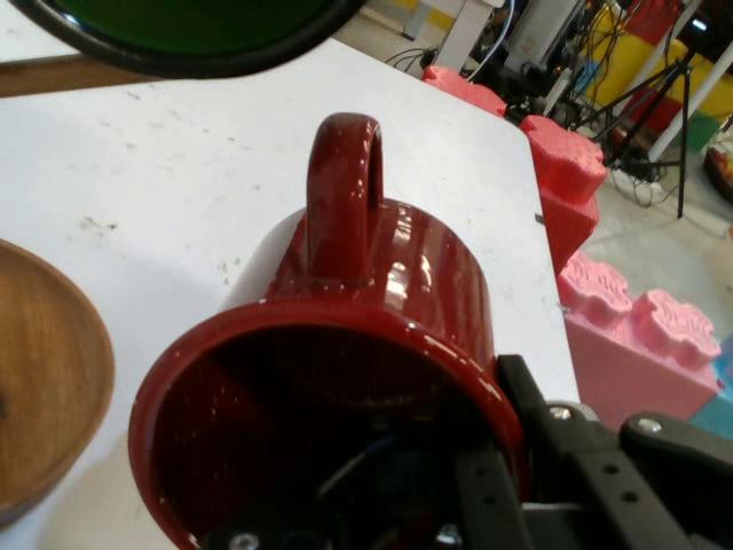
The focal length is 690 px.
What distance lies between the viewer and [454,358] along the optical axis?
0.436 feet

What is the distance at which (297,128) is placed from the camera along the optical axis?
55.6cm

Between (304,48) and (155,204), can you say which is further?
(155,204)

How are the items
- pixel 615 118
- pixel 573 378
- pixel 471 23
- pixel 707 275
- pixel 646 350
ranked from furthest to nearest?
pixel 615 118 → pixel 707 275 → pixel 471 23 → pixel 646 350 → pixel 573 378

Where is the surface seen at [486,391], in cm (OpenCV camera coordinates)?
(2.3, 2.3, 13.4)

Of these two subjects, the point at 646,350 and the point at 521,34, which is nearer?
the point at 646,350

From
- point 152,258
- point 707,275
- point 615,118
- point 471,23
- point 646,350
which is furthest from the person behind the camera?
point 615,118

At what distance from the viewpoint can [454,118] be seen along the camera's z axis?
70.9cm

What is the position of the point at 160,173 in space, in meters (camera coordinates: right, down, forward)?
(-0.129, -0.063, 0.436)

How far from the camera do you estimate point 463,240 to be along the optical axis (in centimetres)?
53.1

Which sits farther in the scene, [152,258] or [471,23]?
[471,23]

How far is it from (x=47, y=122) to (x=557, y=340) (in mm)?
358

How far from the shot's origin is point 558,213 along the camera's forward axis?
2.960 feet

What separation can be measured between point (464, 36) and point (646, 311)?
0.706 meters

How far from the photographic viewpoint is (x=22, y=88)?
0.179m

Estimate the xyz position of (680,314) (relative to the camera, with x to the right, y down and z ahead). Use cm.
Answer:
(47.6, 6.1, 106.2)

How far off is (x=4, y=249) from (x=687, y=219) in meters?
2.528

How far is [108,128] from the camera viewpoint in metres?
0.448

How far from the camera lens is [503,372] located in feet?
0.538

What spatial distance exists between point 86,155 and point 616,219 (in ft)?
6.621

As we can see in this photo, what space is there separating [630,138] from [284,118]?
2155 millimetres

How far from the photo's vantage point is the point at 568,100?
2248 mm
